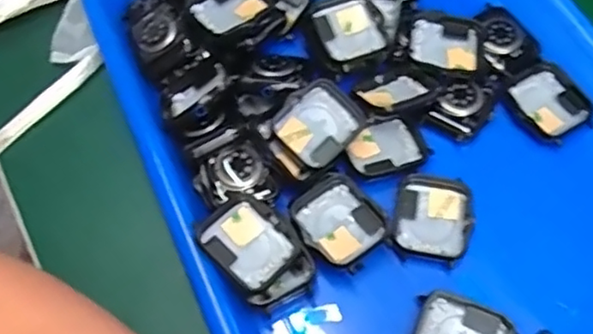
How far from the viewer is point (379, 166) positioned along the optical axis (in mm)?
329

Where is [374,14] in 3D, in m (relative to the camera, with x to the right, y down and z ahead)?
(0.044, -0.086, 0.354)

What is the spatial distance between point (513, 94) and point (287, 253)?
0.521 ft

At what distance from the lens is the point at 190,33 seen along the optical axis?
0.34m

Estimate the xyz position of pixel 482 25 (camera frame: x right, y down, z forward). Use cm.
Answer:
(10.7, -8.2, 36.1)

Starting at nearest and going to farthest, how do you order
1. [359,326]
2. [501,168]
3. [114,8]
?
[359,326] < [501,168] < [114,8]

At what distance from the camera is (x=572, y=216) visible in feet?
1.06

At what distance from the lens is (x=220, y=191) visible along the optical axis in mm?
312

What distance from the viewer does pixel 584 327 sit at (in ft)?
0.97

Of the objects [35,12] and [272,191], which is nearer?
[272,191]

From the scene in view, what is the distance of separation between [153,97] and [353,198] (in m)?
0.12

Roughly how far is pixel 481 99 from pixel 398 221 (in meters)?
0.09

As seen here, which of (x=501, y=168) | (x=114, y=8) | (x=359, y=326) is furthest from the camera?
(x=114, y=8)

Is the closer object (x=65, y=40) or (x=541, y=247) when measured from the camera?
(x=541, y=247)

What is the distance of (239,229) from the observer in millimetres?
302

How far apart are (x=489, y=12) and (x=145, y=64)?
0.20 meters

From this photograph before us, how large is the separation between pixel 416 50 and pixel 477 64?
0.114 ft

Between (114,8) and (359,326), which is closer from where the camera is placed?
(359,326)

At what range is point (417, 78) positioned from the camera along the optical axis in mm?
357

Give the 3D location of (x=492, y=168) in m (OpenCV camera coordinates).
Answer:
(0.105, 0.001, 0.333)

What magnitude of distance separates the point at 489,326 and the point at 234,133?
0.16 metres

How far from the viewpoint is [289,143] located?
12.71 inches

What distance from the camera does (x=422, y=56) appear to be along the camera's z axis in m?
0.35
